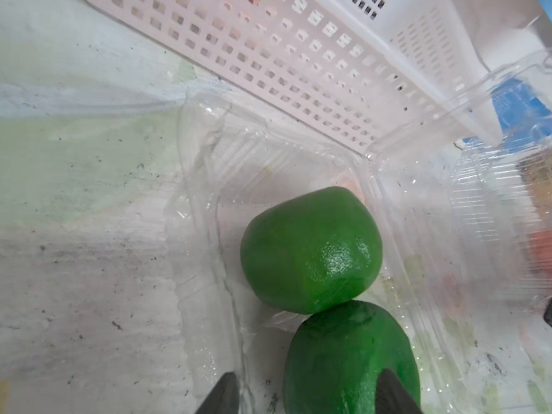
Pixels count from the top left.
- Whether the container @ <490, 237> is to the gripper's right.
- yes
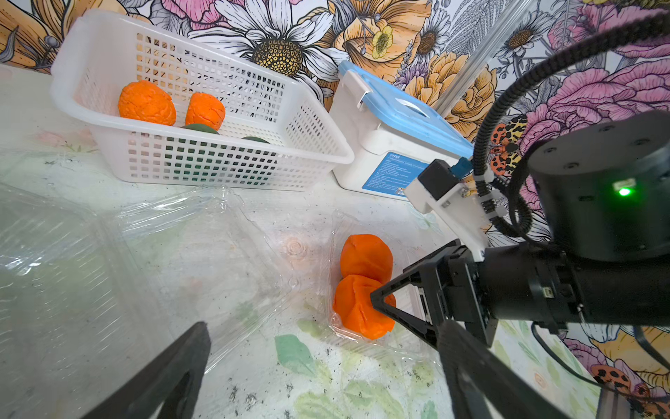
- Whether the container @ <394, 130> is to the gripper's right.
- yes
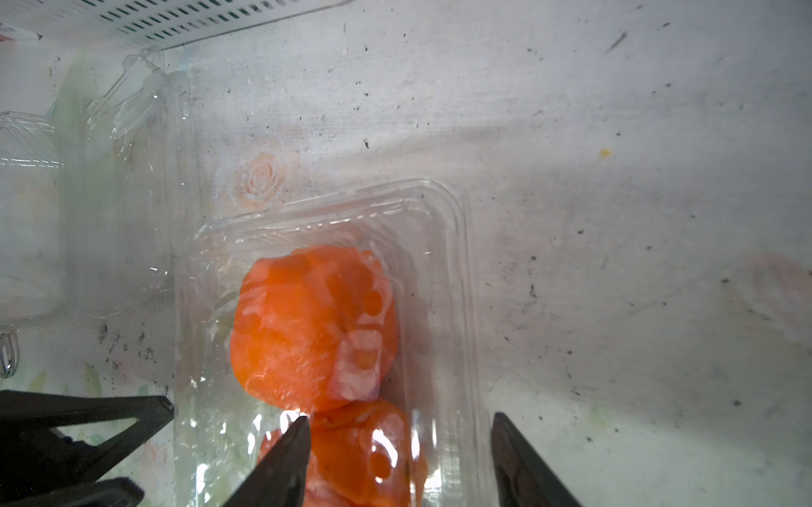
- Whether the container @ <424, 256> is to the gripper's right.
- yes
